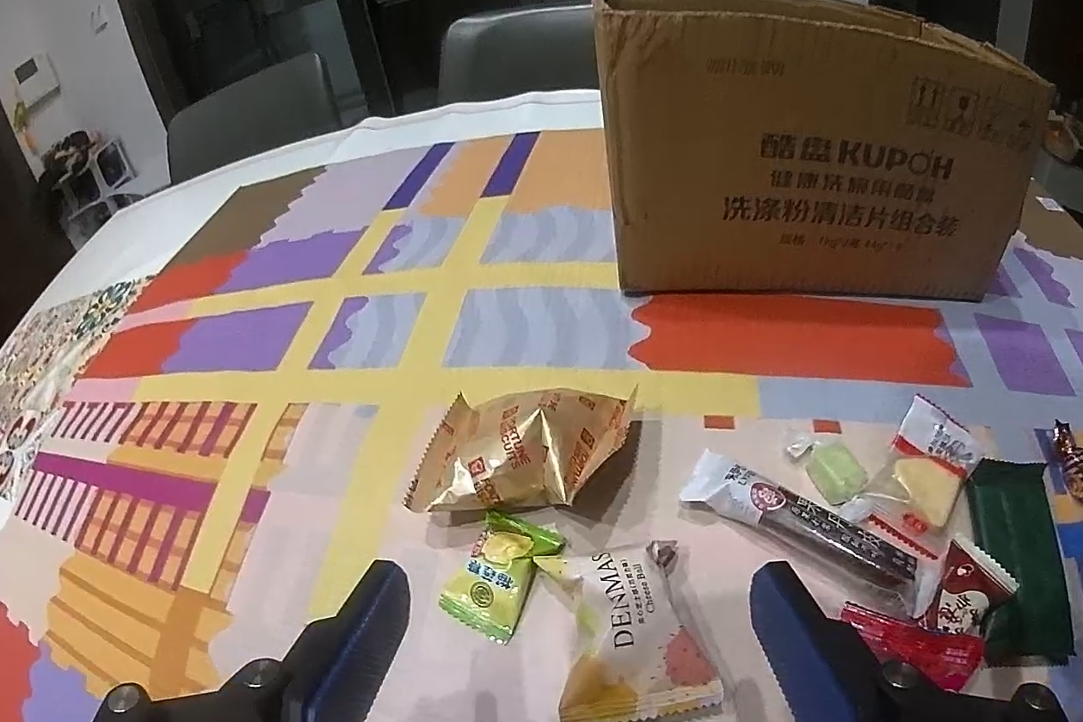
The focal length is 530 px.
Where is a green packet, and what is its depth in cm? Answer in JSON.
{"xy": [486, 594], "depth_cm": 18.4}
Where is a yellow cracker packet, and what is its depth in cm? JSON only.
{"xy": [638, 663], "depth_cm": 15.0}
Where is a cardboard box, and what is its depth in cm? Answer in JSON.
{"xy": [791, 143], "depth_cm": 19.9}
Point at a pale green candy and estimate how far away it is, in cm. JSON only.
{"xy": [834, 469], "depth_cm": 19.6}
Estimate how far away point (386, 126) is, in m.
0.551
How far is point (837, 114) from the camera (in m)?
0.183
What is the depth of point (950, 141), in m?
0.179
